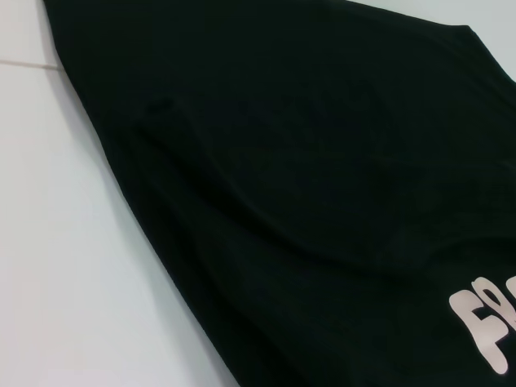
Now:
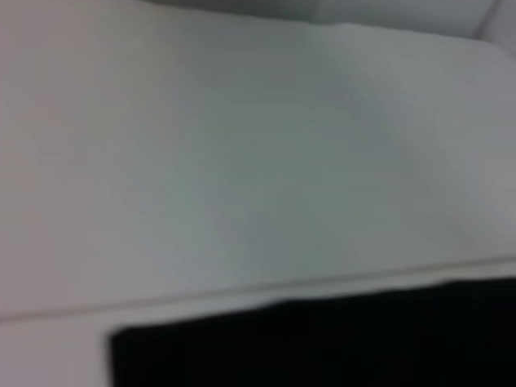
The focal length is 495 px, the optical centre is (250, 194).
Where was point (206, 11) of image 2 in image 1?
out of view
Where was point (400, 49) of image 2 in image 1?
out of view
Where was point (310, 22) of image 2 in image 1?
out of view
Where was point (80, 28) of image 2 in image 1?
out of view
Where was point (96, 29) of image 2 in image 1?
out of view
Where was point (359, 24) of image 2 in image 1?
out of view
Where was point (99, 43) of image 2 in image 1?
out of view
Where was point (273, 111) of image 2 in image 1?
out of view
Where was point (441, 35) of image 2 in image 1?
out of view
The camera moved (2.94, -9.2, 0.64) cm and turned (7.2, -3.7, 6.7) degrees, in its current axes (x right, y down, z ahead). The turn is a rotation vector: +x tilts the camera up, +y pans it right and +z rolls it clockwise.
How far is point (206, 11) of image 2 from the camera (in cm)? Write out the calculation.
In image 1: out of view, so can't triangulate
Depth by eye ≈ 76.2 cm
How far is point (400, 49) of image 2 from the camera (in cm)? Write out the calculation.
In image 1: out of view, so can't triangulate
Depth by eye ≈ 86.2 cm
